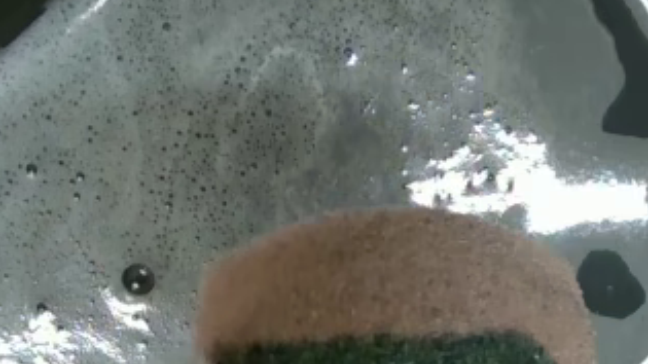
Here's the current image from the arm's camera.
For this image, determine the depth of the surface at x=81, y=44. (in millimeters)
159
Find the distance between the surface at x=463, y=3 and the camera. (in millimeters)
159
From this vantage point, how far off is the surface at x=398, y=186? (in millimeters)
164
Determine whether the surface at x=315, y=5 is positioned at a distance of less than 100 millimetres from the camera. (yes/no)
No
